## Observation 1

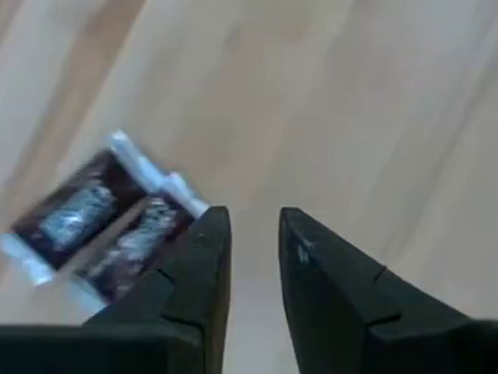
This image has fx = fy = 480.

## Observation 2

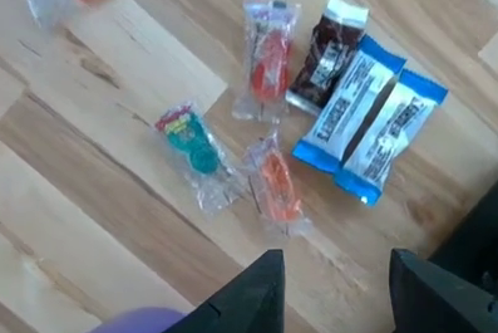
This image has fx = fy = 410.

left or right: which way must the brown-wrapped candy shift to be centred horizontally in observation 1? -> Right
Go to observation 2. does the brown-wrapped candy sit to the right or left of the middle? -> Right
